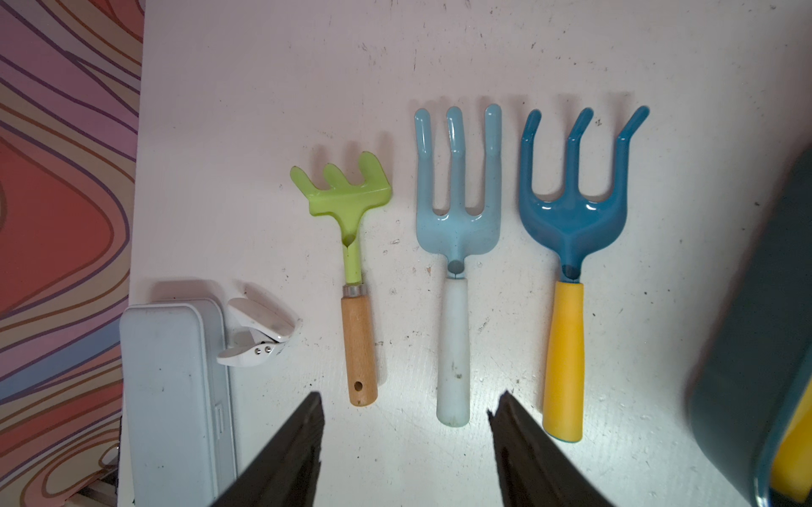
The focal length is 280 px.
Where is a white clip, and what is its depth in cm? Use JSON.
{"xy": [259, 334], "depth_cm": 23.6}
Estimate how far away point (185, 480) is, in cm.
24.6
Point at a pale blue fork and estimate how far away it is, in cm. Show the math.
Position in the image: (454, 351)
Opposite edges: (458, 108), (463, 425)
Span in pixels = √((463 − 458)² + (425 − 108)²) = 317 px
Actual span ≈ 21.6 cm
Depth = focal length × actual span / span in pixels = 280 × 21.6 / 317 = 19.1 cm
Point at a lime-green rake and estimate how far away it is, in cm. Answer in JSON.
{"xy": [357, 342], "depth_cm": 22.0}
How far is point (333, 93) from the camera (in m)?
0.239
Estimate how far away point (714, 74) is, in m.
0.188
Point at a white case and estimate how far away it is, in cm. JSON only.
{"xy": [176, 394], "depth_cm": 24.4}
